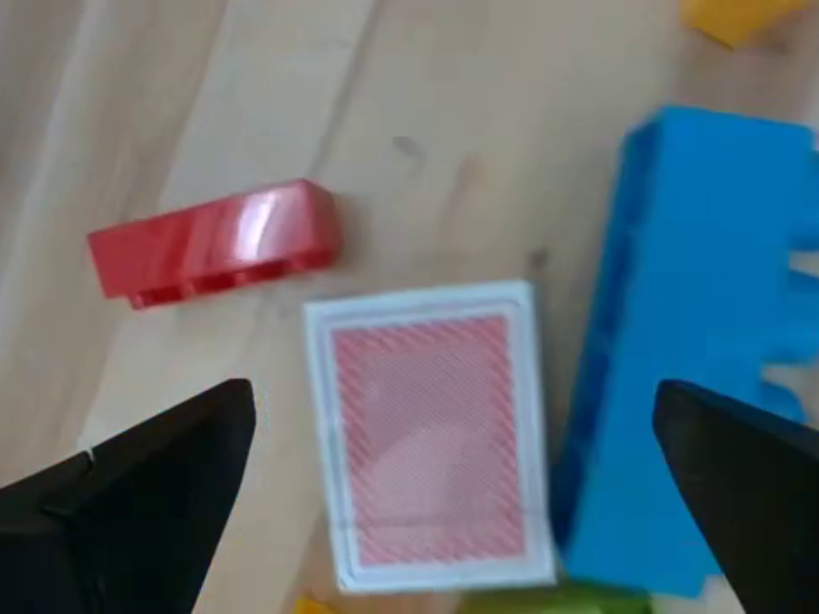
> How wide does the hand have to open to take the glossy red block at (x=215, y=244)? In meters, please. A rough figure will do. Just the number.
0.03
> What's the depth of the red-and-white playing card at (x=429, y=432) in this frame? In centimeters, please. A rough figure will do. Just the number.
17
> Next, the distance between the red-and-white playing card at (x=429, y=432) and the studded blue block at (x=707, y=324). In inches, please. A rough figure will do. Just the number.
3
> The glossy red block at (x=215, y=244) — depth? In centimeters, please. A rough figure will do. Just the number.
15
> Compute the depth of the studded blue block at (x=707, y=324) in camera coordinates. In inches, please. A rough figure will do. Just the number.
6
